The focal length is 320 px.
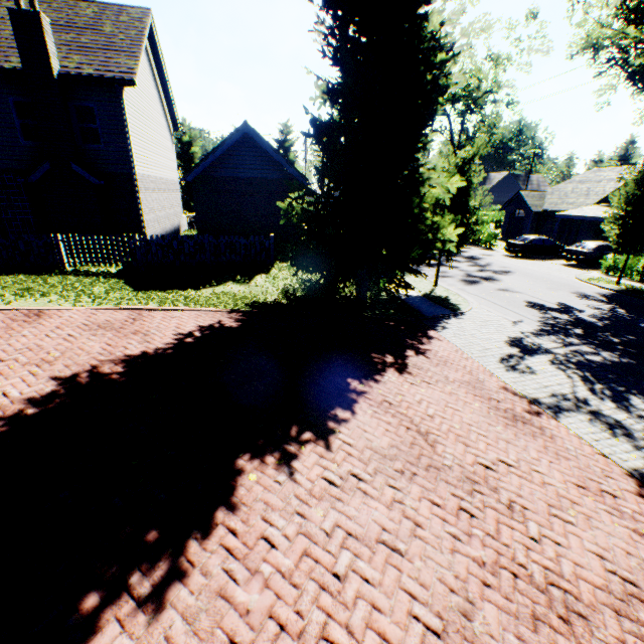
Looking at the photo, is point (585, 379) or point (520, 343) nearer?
point (585, 379)

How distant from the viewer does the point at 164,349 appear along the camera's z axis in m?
7.44

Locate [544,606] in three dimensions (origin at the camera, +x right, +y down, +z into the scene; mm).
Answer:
(2337, 2981, 3377)

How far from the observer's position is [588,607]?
343cm

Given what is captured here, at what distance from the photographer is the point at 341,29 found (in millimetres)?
9906

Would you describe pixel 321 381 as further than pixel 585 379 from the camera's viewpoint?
No

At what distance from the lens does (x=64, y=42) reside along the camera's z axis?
13578 millimetres

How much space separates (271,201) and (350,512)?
587 inches

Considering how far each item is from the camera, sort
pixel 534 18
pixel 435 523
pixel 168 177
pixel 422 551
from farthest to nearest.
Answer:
pixel 534 18 > pixel 168 177 > pixel 435 523 > pixel 422 551

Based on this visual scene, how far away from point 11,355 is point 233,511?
6063 mm

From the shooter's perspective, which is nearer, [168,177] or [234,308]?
[234,308]

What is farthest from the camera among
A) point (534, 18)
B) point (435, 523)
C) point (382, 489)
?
point (534, 18)

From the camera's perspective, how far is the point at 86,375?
20.1 feet

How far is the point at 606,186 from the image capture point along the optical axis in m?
31.7

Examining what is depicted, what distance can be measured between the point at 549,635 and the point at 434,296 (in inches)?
506

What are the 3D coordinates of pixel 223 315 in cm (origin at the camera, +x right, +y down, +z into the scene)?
(-303, -20, 993)

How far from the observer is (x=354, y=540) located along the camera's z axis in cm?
374

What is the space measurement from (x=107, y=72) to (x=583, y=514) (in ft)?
64.5

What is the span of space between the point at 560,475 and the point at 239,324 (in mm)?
7935

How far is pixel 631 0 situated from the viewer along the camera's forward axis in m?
13.8

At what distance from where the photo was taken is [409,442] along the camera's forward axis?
5.53m

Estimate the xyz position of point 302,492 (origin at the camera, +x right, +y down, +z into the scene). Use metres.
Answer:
(-0.26, 2.26, 4.27)

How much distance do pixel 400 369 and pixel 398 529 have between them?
4.47m
